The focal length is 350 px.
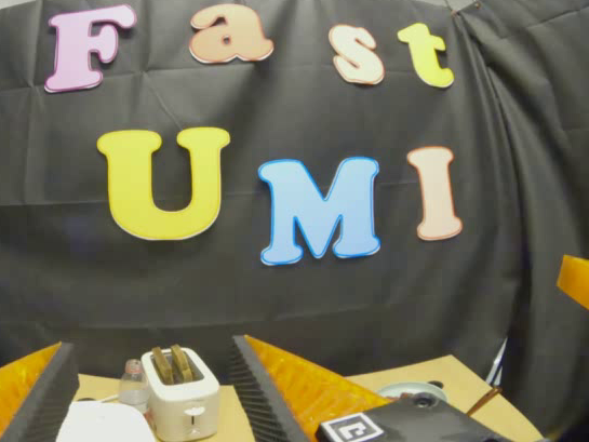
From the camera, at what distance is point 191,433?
1.931ft

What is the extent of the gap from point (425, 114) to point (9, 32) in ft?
4.84

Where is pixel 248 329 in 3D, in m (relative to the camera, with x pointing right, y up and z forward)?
(-0.114, -0.356, 0.967)

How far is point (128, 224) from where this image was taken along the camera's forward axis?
2.796 ft

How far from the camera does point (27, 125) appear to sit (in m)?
0.76

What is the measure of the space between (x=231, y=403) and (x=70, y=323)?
0.54 metres

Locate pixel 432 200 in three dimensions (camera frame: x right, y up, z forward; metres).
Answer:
(0.462, 0.061, 1.067)

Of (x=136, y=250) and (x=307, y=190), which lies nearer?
(x=136, y=250)

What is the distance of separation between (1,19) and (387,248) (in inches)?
63.53

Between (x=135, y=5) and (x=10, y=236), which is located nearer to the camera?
(x=10, y=236)

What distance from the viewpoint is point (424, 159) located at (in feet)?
3.46

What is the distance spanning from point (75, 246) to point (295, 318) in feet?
2.24

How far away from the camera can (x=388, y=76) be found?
103.6 centimetres

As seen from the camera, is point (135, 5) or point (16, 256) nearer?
point (16, 256)

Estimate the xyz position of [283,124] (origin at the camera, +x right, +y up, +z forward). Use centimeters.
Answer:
(-1.9, 30.6, 96.0)

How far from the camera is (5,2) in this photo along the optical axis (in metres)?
1.34

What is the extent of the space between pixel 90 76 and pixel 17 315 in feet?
2.91

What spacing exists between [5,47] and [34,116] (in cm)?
37.0

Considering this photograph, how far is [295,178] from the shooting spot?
96.6cm

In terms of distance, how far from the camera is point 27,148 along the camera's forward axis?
75.8 cm

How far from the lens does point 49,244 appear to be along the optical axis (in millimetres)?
788
